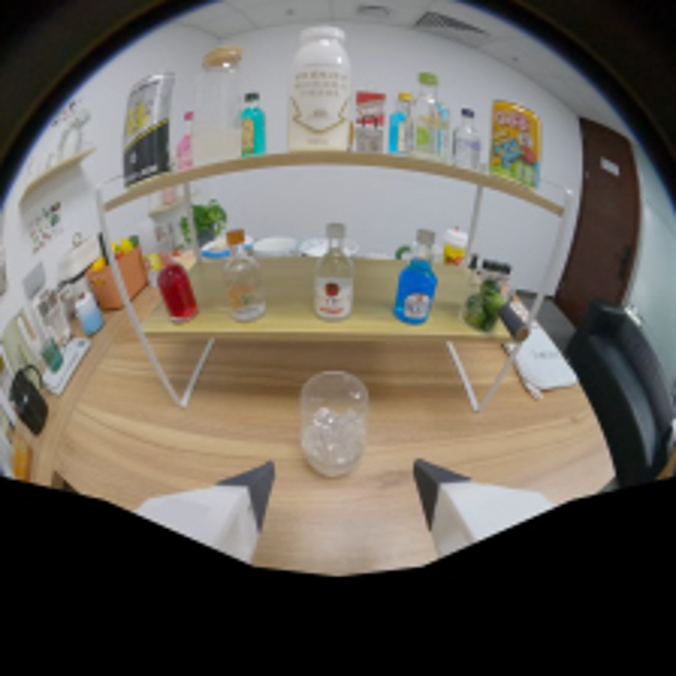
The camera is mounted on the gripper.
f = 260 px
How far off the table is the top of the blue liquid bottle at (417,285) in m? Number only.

0.249

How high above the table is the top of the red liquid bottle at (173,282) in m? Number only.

0.225

